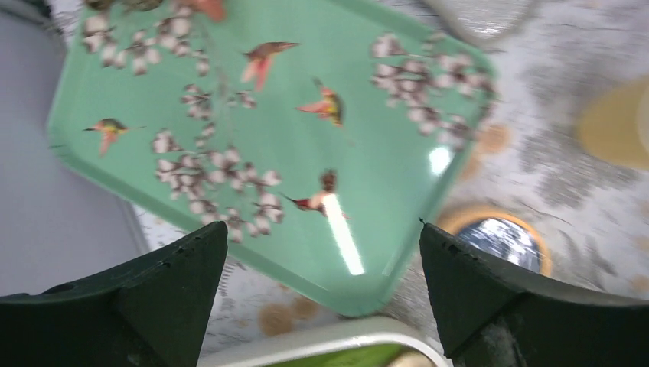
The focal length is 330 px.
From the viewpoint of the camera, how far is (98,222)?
16.21 inches

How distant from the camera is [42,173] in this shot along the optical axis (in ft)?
1.215

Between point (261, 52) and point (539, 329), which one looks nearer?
point (539, 329)

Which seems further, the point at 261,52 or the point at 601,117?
the point at 261,52

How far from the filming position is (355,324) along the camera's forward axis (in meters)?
0.345

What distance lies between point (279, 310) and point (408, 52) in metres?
0.323

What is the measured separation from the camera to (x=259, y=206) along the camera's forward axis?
0.377 metres

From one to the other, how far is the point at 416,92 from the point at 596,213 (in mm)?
222

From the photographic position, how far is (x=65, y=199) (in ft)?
1.260

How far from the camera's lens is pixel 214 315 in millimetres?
408

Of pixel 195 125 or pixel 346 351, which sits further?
pixel 195 125

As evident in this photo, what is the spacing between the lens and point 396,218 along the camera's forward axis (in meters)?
0.357

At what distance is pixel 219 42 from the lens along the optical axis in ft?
1.184

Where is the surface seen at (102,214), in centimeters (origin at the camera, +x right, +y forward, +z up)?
(-28.8, 41.9, -3.5)

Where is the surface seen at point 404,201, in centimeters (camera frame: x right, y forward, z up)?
(8.4, 35.4, -1.5)

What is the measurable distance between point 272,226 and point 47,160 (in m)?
0.275

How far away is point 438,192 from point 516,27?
6.90 inches

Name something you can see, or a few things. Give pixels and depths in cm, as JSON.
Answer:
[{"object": "green bird-patterned tray", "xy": [306, 115], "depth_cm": 35.7}]
